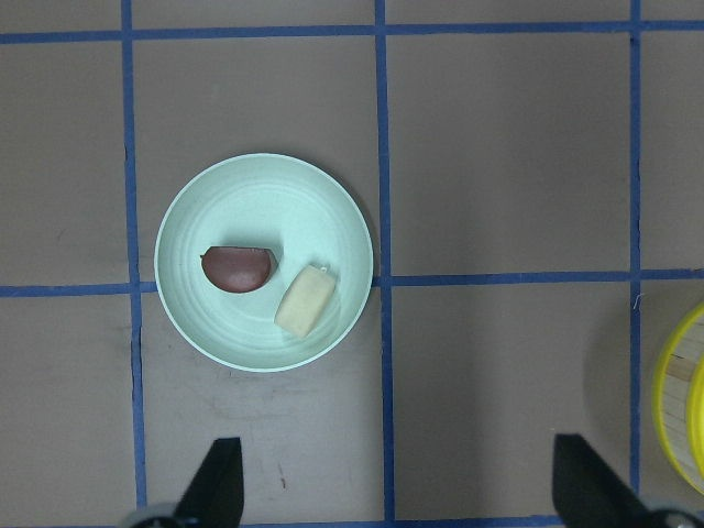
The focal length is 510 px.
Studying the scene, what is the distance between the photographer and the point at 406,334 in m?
0.495

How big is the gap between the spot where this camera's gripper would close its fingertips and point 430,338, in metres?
0.340

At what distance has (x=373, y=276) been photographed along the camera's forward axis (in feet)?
1.619

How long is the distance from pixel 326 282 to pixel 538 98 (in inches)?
10.66

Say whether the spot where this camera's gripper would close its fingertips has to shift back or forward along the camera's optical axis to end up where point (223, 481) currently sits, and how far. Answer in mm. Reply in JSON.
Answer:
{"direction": "back", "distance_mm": 33}

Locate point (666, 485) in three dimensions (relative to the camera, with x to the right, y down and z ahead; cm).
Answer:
(30.4, 21.9, 49.7)

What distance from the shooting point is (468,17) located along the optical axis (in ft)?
1.604

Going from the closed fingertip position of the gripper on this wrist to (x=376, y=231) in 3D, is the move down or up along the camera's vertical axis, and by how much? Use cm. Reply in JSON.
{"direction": "up", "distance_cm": 8.9}

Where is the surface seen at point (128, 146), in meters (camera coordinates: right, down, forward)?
(-0.220, -0.112, 0.490)

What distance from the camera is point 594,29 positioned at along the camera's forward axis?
1.607ft

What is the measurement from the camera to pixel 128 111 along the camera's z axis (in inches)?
19.25

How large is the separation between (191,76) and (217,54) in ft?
0.106

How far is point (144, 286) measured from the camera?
1.615ft

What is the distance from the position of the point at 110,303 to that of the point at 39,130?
18.0 centimetres

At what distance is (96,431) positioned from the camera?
49.5 cm

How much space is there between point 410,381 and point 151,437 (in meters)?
0.259

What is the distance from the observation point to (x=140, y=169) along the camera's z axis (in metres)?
0.490

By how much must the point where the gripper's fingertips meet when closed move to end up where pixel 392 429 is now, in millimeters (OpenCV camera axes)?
(23, 104, 336)

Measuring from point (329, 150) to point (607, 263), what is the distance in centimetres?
29.2

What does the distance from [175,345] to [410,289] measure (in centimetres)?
23.5

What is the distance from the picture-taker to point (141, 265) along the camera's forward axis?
49.2 centimetres

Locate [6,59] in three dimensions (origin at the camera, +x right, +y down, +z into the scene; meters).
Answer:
(-0.338, -0.196, 0.487)
